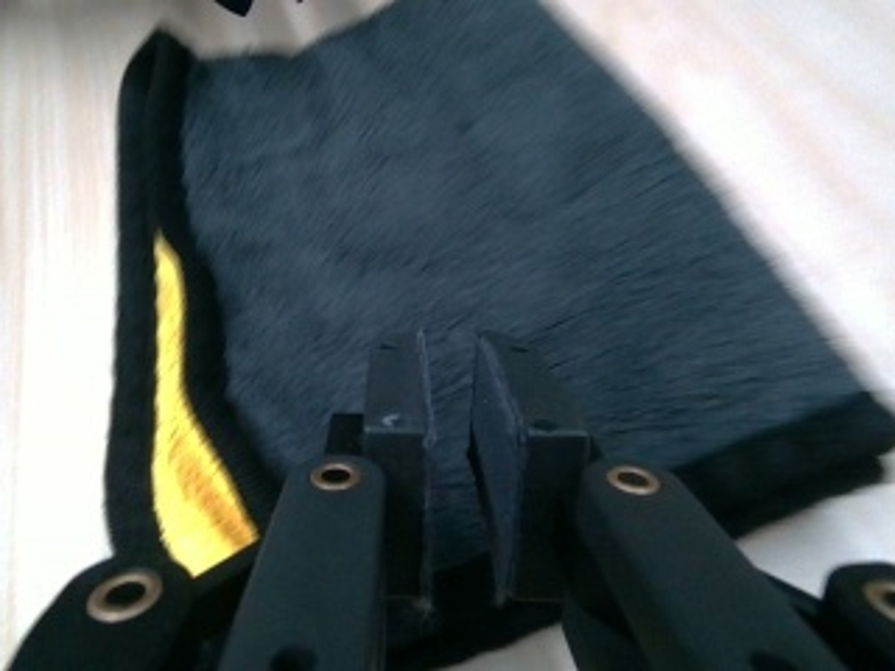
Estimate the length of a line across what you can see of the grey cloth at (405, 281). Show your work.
Physical size ≈ 13.2 cm
Opposite edges: (228, 353), (687, 167)
Apparent size = √((687 - 228)² + (353 - 167)²) = 495 px
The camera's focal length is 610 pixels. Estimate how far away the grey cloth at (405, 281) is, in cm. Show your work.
Distance from the camera = focal length · physical size / apparent size = 610 · 13.2 / 495 = 16.3 cm
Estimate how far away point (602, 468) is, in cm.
6.8
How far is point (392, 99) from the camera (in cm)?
19.1
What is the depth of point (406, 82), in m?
0.194
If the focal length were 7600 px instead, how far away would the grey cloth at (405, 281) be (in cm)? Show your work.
Distance from the camera = focal length · physical size / apparent size = 7600 · 13.2 / 495 = 202.7 cm
